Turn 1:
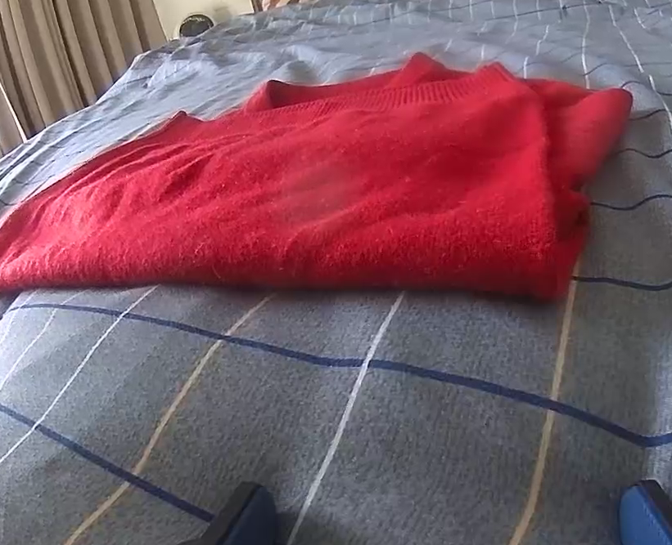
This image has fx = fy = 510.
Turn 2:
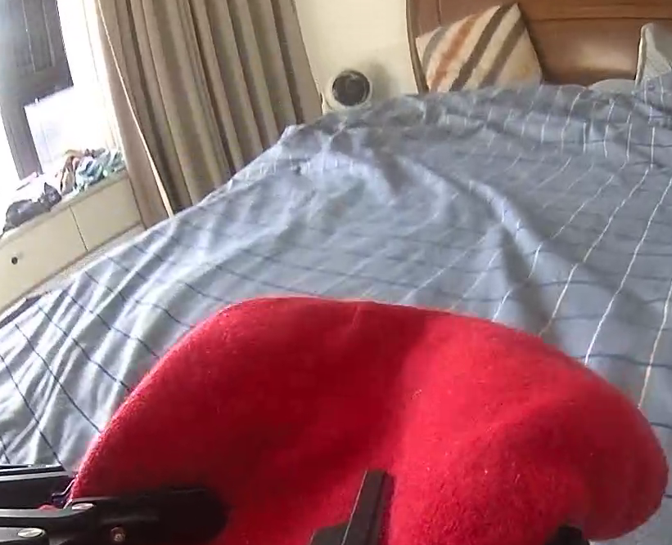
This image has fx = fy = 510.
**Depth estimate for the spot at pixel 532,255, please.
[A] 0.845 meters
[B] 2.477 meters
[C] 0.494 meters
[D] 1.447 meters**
C

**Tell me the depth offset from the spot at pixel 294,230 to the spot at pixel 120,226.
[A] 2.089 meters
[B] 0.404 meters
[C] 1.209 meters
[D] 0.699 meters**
C

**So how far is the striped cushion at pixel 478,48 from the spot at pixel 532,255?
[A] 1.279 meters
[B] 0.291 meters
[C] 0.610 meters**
A

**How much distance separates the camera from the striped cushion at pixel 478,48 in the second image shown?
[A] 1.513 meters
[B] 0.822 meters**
A

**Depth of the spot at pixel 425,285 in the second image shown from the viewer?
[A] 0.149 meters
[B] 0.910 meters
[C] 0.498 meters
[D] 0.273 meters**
C

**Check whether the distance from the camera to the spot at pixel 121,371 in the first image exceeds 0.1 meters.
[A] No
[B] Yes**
B

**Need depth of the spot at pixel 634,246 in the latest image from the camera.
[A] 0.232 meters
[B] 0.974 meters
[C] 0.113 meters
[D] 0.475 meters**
D

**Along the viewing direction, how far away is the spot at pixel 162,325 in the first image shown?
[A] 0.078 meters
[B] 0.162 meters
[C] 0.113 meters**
B

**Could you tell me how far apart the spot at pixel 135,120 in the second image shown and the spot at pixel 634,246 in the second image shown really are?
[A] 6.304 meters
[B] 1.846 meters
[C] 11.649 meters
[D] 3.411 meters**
B

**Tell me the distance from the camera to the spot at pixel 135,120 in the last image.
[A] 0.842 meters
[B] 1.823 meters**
B

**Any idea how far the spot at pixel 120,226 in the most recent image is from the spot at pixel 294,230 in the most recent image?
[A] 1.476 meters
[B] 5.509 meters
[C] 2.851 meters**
A

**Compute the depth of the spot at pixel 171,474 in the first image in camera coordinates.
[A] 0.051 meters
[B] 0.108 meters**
B

